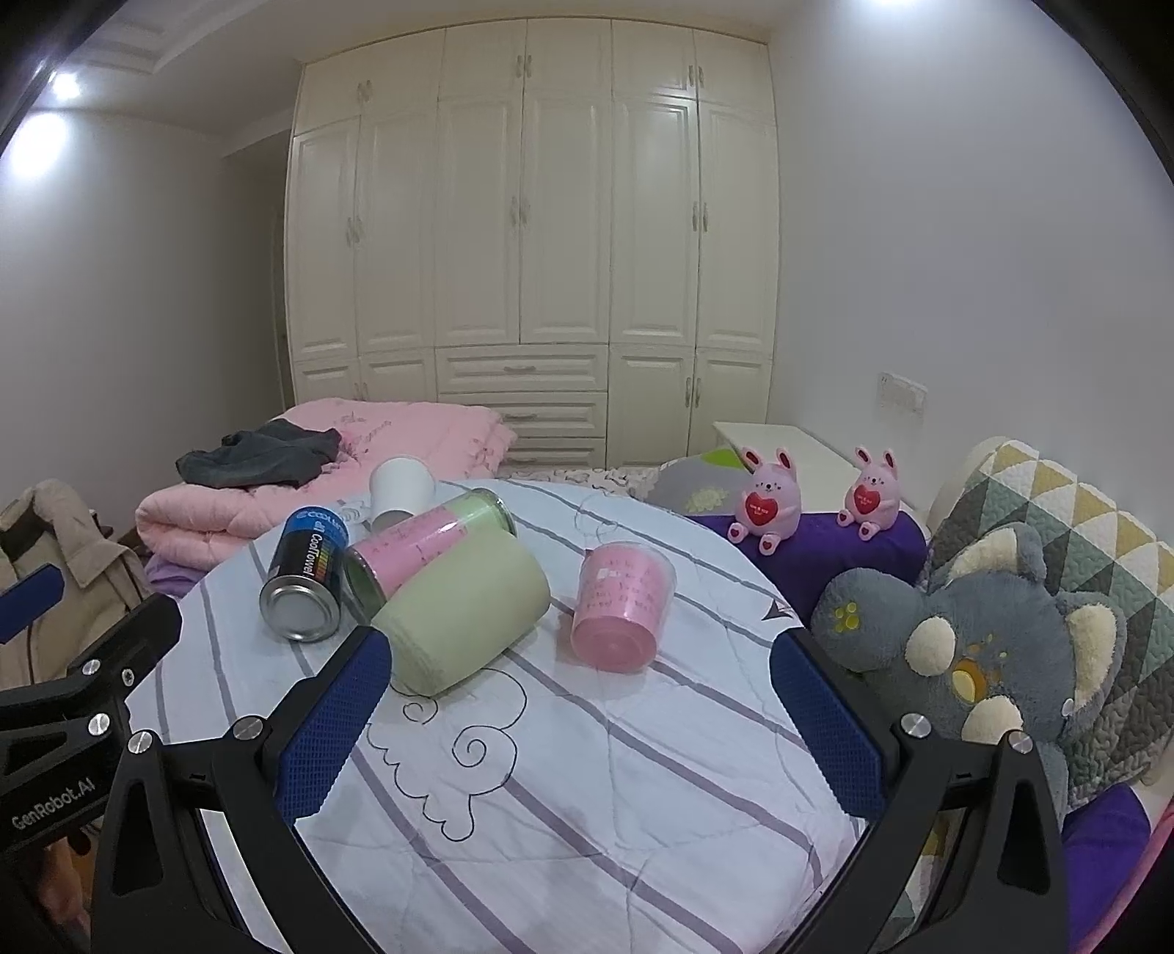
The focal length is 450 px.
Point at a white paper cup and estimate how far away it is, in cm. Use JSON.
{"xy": [397, 491], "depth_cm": 39.9}
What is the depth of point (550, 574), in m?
0.379
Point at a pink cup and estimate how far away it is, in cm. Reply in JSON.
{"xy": [624, 602], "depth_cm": 26.7}
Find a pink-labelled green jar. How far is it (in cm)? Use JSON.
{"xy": [426, 544], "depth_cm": 31.6}
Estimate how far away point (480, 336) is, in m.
1.904
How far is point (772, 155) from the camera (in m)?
1.518
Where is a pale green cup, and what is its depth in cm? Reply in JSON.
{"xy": [470, 613], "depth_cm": 25.5}
